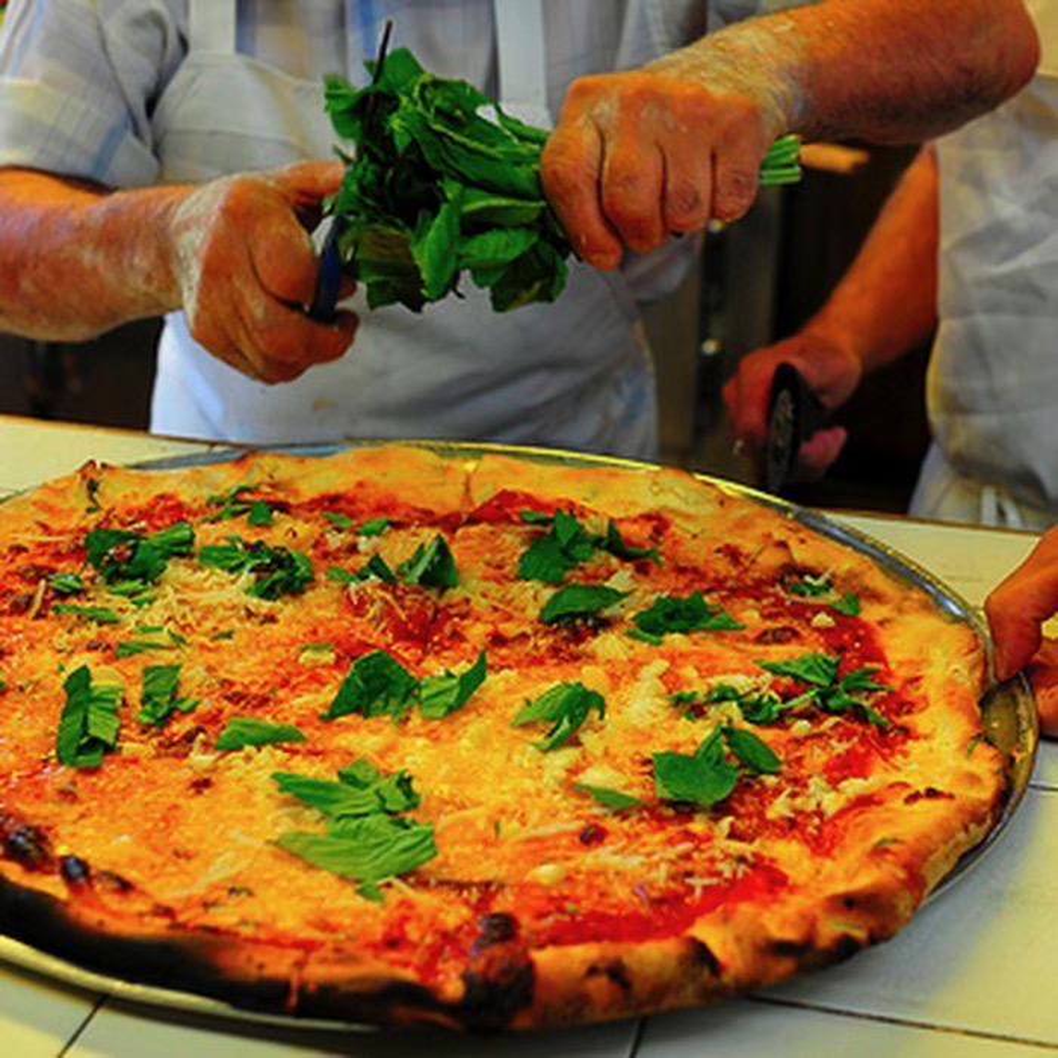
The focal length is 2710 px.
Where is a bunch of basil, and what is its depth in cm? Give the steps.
Location: (440, 191)
Endpoints: (334, 76), (528, 303)
Apparent size = sqrt((528 - 334)**2 + (303 - 76)**2) = 299 px
Physical size ~ 15.8 cm
Distance = focal length * physical size / apparent size = 2710 * 15.8 / 299 = 143.2 cm
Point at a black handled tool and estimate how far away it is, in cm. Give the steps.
Location: (788, 423)
Endpoints: (776, 494), (797, 369)
Apparent size = sqrt((797 - 776)**2 + (494 - 369)**2) = 127 px
Physical size ~ 8.0 cm
Distance = focal length * physical size / apparent size = 2710 * 8.0 / 127 = 170.7 cm
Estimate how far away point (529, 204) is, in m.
1.425
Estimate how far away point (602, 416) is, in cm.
189.3
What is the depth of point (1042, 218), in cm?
173.5
